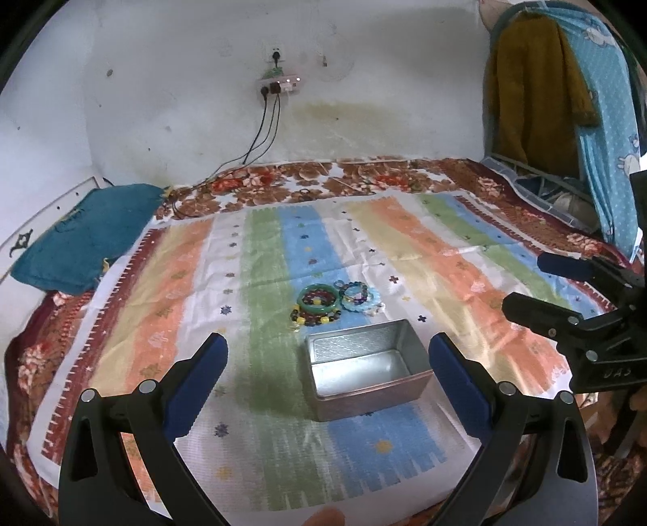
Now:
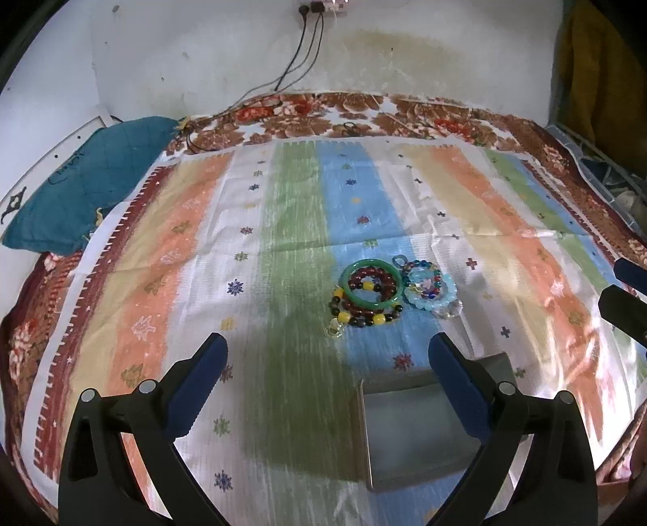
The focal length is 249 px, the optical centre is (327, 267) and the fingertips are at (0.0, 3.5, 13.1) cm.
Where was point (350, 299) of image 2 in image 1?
[305, 310]
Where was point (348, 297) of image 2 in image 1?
[303, 309]
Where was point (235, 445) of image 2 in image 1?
[230, 402]
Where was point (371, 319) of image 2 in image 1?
[319, 320]
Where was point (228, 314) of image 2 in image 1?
[221, 326]
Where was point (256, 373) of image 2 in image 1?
[243, 358]
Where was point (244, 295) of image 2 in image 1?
[232, 314]
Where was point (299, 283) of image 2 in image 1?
[269, 305]
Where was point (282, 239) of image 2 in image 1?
[256, 278]
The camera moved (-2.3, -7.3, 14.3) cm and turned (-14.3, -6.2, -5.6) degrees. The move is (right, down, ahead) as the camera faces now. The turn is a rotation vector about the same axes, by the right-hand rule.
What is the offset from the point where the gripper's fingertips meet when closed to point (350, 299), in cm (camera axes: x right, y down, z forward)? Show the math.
Same point in image 1: (305, 310)
Lens distortion: small
Corrected for the turn = (305, 310) rotated by (14.3, 6.2, 5.6) degrees = (331, 246)
Shift in y = 246 - 299 = -53 px
Pixels from centre = 246 - 267 = -21 px
Depth = (focal length * move down - pixels from centre * move ahead) / shift = (249 * (-7.3) - (-21) * 14.3) / (-53) = (-1817.7 - (-300.3)) / (-53) = -1517.4 / (-53) = 28.6 cm
Right of the camera = (x - centre x) * depth / focal length = (350 - 327) * 28.6 / 249 = 2.6 cm
Down from the camera = (y - centre y) * depth / focal length = (299 - 267) * 28.6 / 249 = 3.7 cm
Offset = (right, down, depth) - fingertips = (2.6, 3.7, 28.6) - (0.0, 3.5, 13.1) = (2.6, 0.2, 15.5) cm
If I closed now, would that point be between the fingertips? no
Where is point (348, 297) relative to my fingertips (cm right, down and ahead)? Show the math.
Same point in image 1: (303, 309)
Lens distortion: small
Corrected for the turn = (303, 309) rotated by (14.3, 6.2, 5.6) degrees = (329, 245)
Shift in y = 245 - 297 = -52 px
Pixels from centre = 245 - 267 = -22 px
Depth = (focal length * move down - pixels from centre * move ahead) / shift = (249 * (-7.3) - (-22) * 14.3) / (-52) = (-1817.7 - (-314.6)) / (-52) = -1503.1 / (-52) = 28.9 cm
Right of the camera = (x - centre x) * depth / focal length = (348 - 327) * 28.9 / 249 = 2.4 cm
Down from the camera = (y - centre y) * depth / focal length = (297 - 267) * 28.9 / 249 = 3.5 cm
Offset = (right, down, depth) - fingertips = (2.4, 3.5, 28.9) - (0.0, 3.5, 13.1) = (2.4, 0.0, 15.8) cm
If I closed now, would that point be between the fingertips? no
